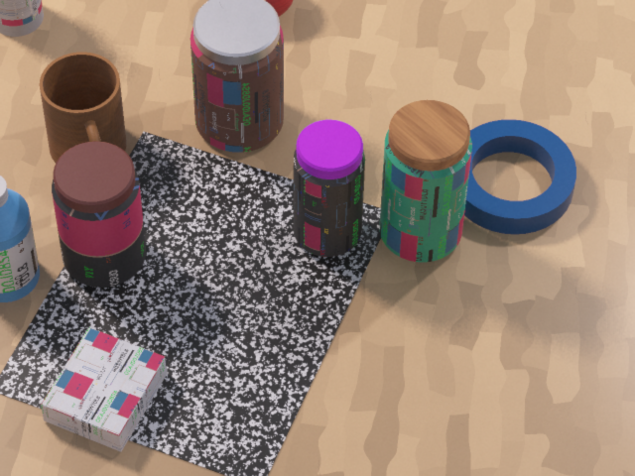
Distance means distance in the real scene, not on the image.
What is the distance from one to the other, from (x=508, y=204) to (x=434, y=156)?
0.151 metres

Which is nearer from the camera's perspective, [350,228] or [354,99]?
[350,228]

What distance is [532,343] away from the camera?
5.667 ft

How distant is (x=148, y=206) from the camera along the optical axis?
5.937 feet

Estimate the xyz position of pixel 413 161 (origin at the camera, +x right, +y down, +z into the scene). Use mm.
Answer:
(80, -64, 1662)

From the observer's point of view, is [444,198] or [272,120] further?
[272,120]

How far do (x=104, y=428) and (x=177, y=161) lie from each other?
1.014ft

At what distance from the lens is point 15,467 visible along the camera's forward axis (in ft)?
5.408

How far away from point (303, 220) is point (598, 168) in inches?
11.65

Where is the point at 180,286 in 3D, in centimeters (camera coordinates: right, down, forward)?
(-12.2, 4.3, 175.8)

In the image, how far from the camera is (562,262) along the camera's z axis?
5.838ft

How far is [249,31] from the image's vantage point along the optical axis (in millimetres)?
1756

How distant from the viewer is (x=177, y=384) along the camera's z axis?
1697 millimetres

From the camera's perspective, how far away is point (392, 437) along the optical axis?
65.73 inches

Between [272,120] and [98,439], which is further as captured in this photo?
[272,120]

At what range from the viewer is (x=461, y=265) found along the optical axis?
5.827 ft

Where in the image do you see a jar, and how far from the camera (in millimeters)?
(425, 180), 1674 millimeters

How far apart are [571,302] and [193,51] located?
403mm
